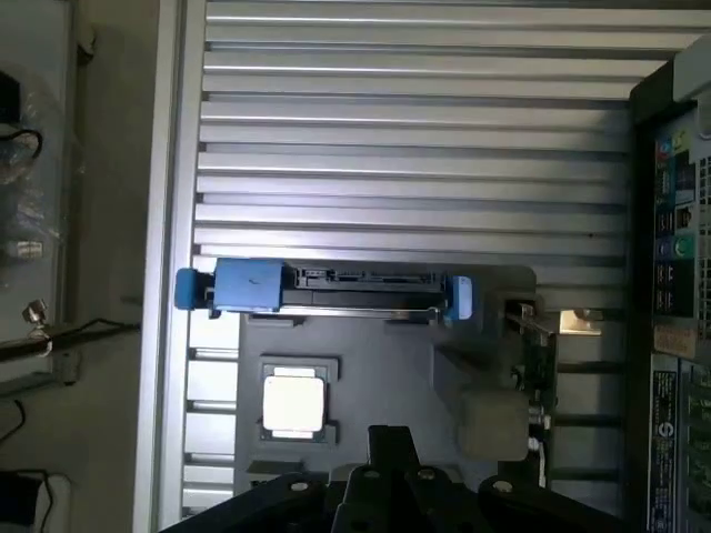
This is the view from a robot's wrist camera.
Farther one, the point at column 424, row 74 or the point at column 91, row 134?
the point at column 91, row 134
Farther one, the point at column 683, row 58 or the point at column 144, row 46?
the point at column 144, row 46
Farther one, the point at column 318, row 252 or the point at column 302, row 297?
the point at column 318, row 252
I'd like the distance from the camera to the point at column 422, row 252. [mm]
roughly 328 mm
